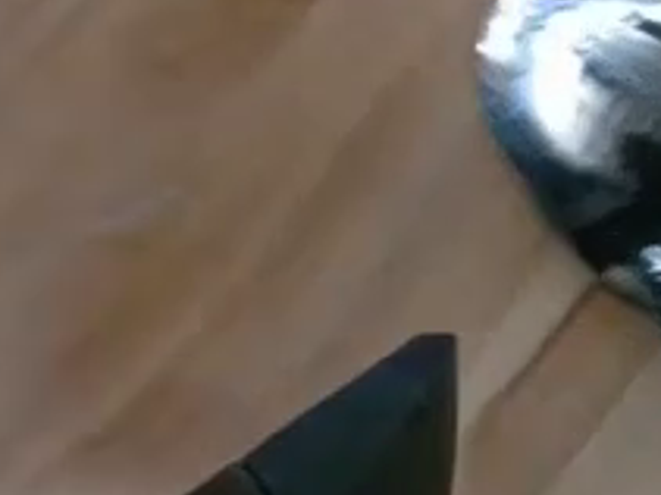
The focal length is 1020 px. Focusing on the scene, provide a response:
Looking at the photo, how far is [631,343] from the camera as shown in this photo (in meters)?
0.117

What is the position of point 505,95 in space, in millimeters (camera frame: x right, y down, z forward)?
(19, -16, 107)

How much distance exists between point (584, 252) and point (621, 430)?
0.026 metres

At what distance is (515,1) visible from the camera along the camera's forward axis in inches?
4.18

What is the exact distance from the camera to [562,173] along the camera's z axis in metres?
0.104

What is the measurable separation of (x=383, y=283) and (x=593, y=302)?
0.080ft

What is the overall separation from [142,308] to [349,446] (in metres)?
0.041

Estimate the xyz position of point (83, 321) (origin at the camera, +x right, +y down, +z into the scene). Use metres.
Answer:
(-0.024, 0.007, 0.113)

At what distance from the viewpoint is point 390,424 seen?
8.1cm

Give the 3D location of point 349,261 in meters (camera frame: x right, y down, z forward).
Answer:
(0.003, 0.001, 0.113)

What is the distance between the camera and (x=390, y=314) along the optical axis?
0.114 metres

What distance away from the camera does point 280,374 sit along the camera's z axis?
11.5 cm

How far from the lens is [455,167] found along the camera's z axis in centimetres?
11.1

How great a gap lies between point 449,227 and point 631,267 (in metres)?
0.021

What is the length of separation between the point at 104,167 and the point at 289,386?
0.030m

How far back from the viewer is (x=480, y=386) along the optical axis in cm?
11.7

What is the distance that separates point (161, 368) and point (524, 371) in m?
0.040

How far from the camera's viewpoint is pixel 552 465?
0.119 m
